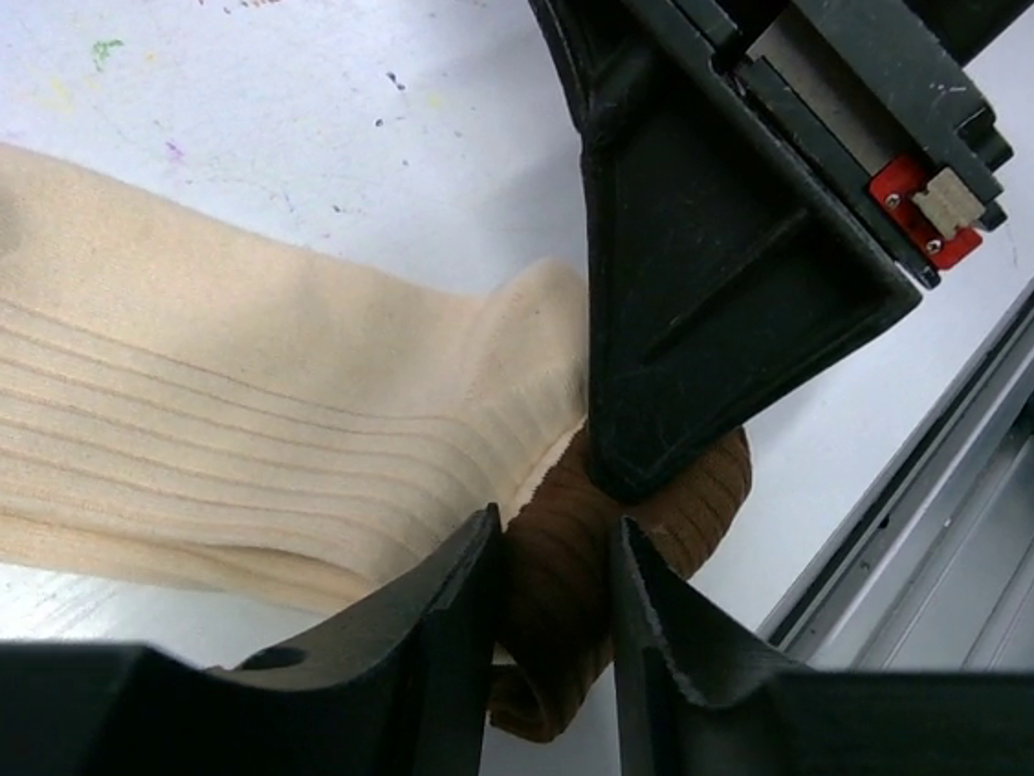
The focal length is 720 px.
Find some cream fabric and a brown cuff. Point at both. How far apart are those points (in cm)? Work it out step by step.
Cream fabric: pixel (239, 411), depth ≈ 15.9 cm
Brown cuff: pixel (556, 624), depth ≈ 14.0 cm
Offset in the image plane ≈ 8.3 cm
Depth offset = 15.9 - 14.0 = 1.9 cm
Distance = sqrt(offset in the image plane^2 + depth offset^2) = sqrt(8.3^2 + 1.9^2) = 8.5 cm
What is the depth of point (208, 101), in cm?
17.8
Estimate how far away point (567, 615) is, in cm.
14.2
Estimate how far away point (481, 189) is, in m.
0.202
